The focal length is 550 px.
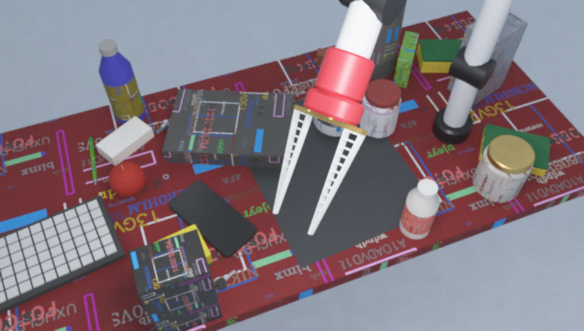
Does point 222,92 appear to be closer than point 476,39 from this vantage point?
No

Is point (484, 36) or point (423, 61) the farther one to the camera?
point (423, 61)

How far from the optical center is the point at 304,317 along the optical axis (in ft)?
5.828

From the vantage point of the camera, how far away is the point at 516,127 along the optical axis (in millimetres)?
1048

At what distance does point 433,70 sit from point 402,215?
15.08 inches

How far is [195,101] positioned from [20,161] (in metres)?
0.334

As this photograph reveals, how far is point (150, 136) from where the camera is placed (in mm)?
1025

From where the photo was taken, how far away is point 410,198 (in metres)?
0.848

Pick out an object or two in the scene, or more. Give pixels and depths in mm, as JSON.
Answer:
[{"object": "bottle", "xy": [420, 209], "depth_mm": 838}, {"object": "jar", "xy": [381, 108], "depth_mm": 966}, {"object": "phone", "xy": [213, 218], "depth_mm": 917}, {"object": "box", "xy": [175, 283], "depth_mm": 691}]

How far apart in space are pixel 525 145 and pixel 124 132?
69.7cm

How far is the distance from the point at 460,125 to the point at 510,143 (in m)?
0.117

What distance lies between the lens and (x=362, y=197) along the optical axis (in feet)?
3.121

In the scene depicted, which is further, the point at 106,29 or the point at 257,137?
the point at 106,29

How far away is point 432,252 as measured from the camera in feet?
6.291

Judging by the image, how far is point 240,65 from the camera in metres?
2.493

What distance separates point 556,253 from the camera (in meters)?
1.915

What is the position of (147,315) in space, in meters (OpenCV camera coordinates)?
(-0.217, 0.225, 0.824)

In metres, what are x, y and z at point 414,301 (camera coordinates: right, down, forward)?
(0.402, 0.447, 1.809)
